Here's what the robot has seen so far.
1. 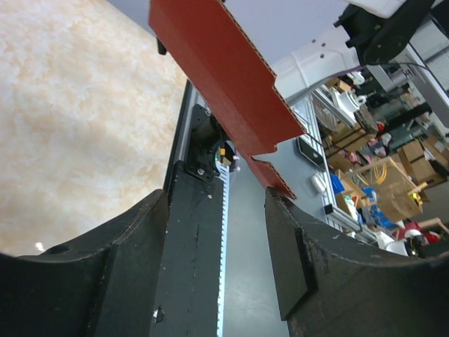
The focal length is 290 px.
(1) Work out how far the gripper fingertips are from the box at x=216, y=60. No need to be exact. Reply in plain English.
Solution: 66 millimetres away.
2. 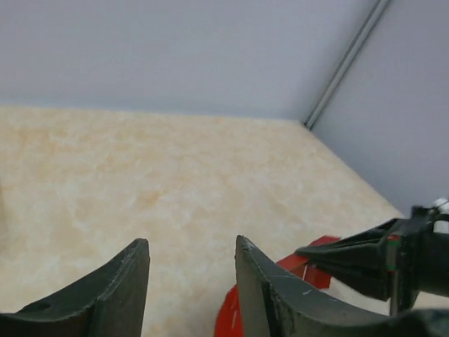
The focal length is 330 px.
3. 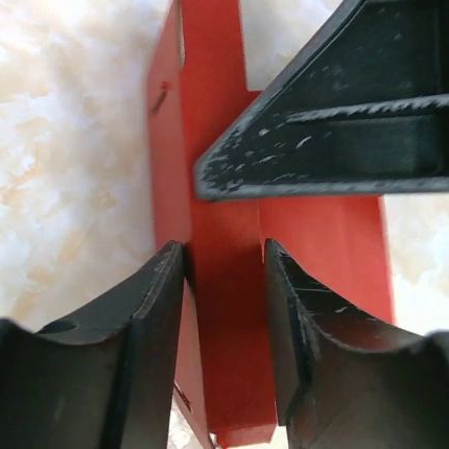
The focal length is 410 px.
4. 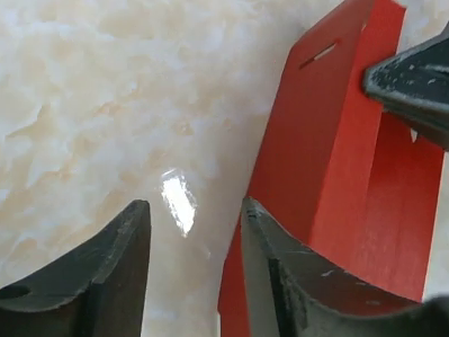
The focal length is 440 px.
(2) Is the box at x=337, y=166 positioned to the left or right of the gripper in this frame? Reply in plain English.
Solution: Confirmed: right.
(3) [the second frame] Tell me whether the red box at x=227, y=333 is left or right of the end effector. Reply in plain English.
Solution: I'd say right.
